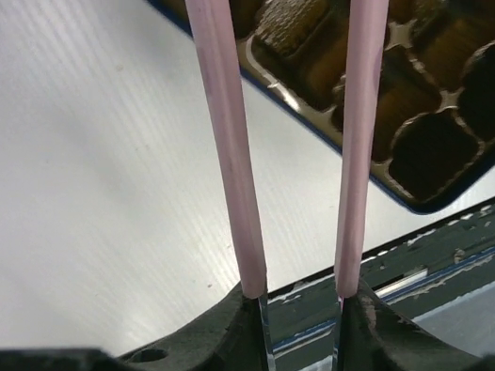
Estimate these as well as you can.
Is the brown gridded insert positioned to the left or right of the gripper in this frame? right
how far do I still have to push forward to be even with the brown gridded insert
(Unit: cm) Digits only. 8.8
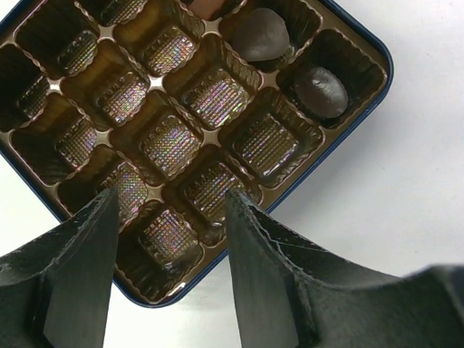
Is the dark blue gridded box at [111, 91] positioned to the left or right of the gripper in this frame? left
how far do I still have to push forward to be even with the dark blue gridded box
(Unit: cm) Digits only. 11.6
